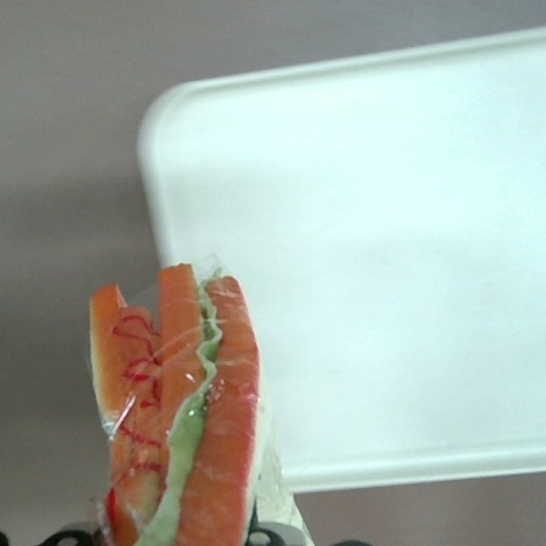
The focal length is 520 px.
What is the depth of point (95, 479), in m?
0.390
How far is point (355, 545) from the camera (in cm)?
11.1
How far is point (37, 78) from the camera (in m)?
0.284
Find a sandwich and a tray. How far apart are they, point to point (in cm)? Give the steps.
Sandwich: at (178, 444), depth ~ 12.1 cm
Tray: at (453, 243), depth ~ 30.7 cm
Offset in the image plane ~ 15.9 cm
Depth offset = 30.7 - 12.1 = 18.6 cm
Total distance = sqrt(offset in the image plane**2 + depth offset**2) = sqrt(15.9**2 + 18.6**2) = 24.5 cm
